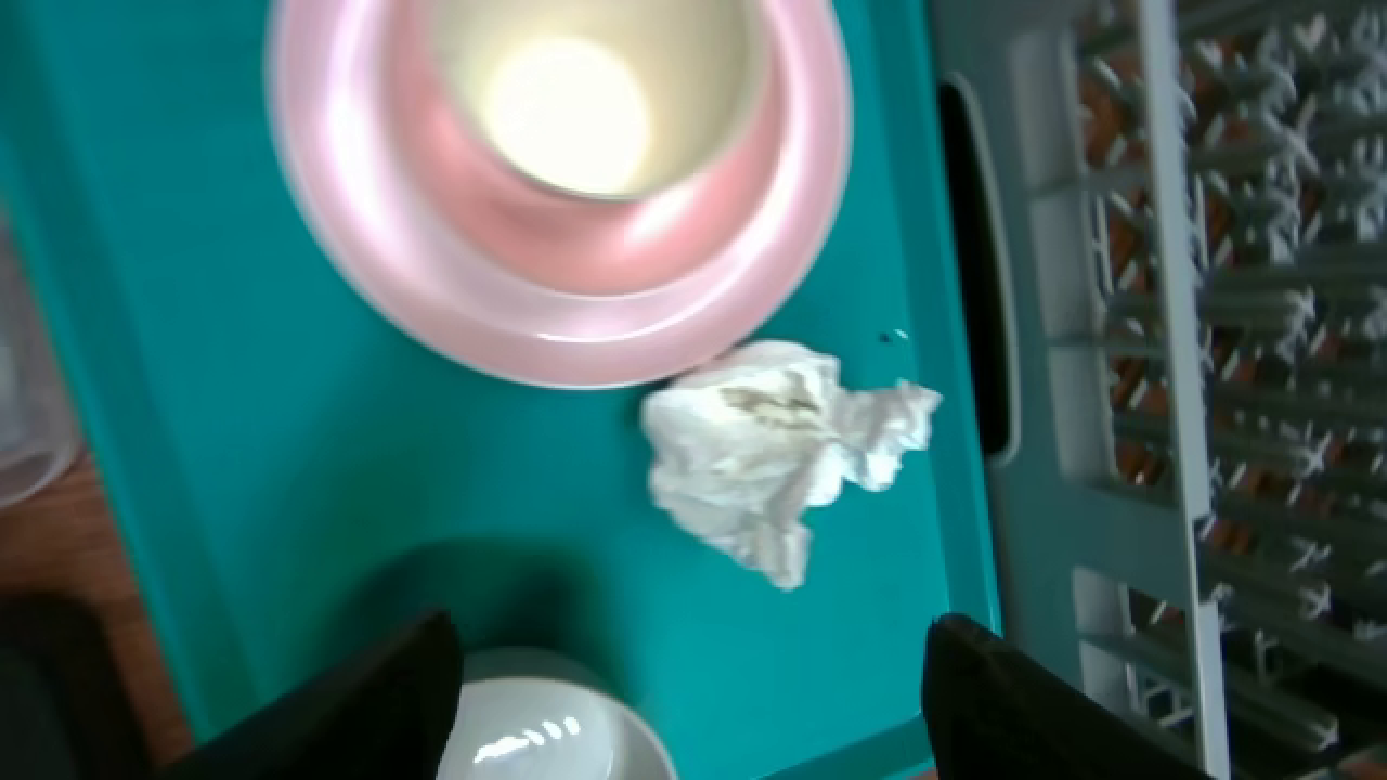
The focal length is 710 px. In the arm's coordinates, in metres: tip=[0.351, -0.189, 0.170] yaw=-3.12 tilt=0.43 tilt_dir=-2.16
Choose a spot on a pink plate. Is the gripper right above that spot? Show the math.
Pink plate: at (542, 336)
Spot straight below the gripper: (573, 435)
Gap right in the image ≈ -0.011 m
Gap up in the image ≈ 0.036 m
Image right, in the arm's axes = (cos(yaw), sin(yaw)) = (cos(-3.12), sin(-3.12)) = (-1.000, -0.022)
Image up, in the arm's axes = (-sin(yaw), cos(yaw)) = (0.022, -1.000)
Move = gap right × image right + gap up × image up = -0.011 × (-1.000, -0.022) + 0.036 × (0.022, -1.000) = (0.012, -0.036) m
Goal = tip + move = (0.351, -0.189) + (0.012, -0.036) = (0.363, -0.225) m
Length of the move = √(0.012² + (-0.036)²) = 0.038 m
Lined up (within 0.02 m)? 0.038 ≥ 0.02, so no
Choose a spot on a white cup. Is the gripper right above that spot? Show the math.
White cup: at (610, 87)
Spot straight below the gripper: (573, 435)
Gap right in the image ≈ 0.013 m
Gap up in the image ≈ 0.124 m
Image right, in the arm's axes = (cos(yaw), sin(yaw)) = (cos(-3.12), sin(-3.12)) = (-1.000, -0.022)
Image up, in the arm's axes = (-sin(yaw), cos(yaw)) = (0.022, -1.000)
Move = gap right × image right + gap up × image up = 0.013 × (-1.000, -0.022) + 0.124 × (0.022, -1.000) = (-0.010, -0.124) m
Goal = tip + move = (0.351, -0.189) + (-0.010, -0.124) = (0.341, -0.313) m
Length of the move = √((-0.010)² + (-0.124)²) = 0.124 m
Lined up (within 0.02 m)? 0.124 ≥ 0.02, so no
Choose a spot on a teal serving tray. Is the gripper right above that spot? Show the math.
Teal serving tray: at (354, 486)
Spot straight below the gripper: (573, 435)
Gap right in the image ≈ -0.076 m
Gap up in the image ≈ -0.016 m
Image right, in the arm's axes = (cos(yaw), sin(yaw)) = (cos(-3.12), sin(-3.12)) = (-1.000, -0.022)
Image up, in the arm's axes = (-sin(yaw), cos(yaw)) = (0.022, -1.000)
Move = gap right × image right + gap up × image up = -0.076 × (-1.000, -0.022) + (-0.016) × (0.022, -1.000) = (0.076, 0.018) m
Goal = tip + move = (0.351, -0.189) + (0.076, 0.018) = (0.427, -0.171) m
Length of the move = √(0.076² + 0.018²) = 0.078 m
Lined up (within 0.02 m)? 0.078 ≥ 0.02, so no
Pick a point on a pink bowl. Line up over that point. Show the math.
Pink bowl: at (590, 248)
Spot straight below the gripper: (573, 435)
Gap right in the image ≈ 0.004 m
Gap up in the image ≈ 0.067 m
Image right, in the arm's axes = (cos(yaw), sin(yaw)) = (cos(-3.12), sin(-3.12)) = (-1.000, -0.022)
Image up, in the arm's axes = (-sin(yaw), cos(yaw)) = (0.022, -1.000)
Move = gap right × image right + gap up × image up = 0.004 × (-1.000, -0.022) + 0.067 × (0.022, -1.000) = (-0.003, -0.067) m
Goal = tip + move = (0.351, -0.189) + (-0.003, -0.067) = (0.348, -0.256) m
Length of the move = √((-0.003)² + (-0.067)²) = 0.067 m
Lined up already (within 0.02 m)? 0.067 ≥ 0.02, so no
